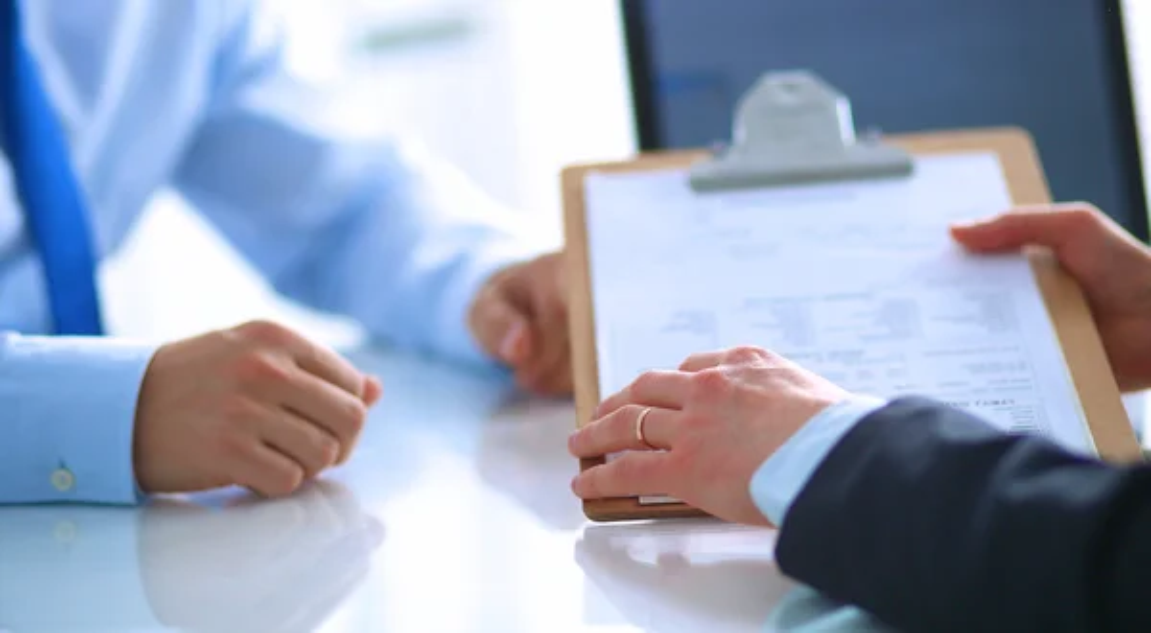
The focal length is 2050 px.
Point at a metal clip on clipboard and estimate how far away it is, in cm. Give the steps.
Location: (797, 140)
Edge pixels: (693, 165), (906, 152)
Span in the image = √((906 − 693)² + (165 − 152)²) = 213 px
Real span ≈ 10.2 cm
Depth = focal length × real span / span in the image = 2050 × 10.2 / 213 = 98.2 cm
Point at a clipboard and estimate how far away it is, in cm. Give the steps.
Location: (831, 152)
Edge pixels: (566, 204), (1079, 290)
Span in the image = √((1079 − 566)² + (290 − 204)²) = 520 px
Real span ≈ 24.6 cm
Depth = focal length × real span / span in the image = 2050 × 24.6 / 520 = 97.0 cm
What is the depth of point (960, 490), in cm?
68.6
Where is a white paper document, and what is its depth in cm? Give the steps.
Location: (831, 288)
Edge pixels: (589, 242), (1054, 330)
Span in the image = √((1054 − 589)² + (330 − 242)²) = 473 px
Real span ≈ 20.8 cm
Depth = focal length × real span / span in the image = 2050 × 20.8 / 473 = 90.1 cm
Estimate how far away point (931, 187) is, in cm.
95.6
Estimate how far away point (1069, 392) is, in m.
0.832
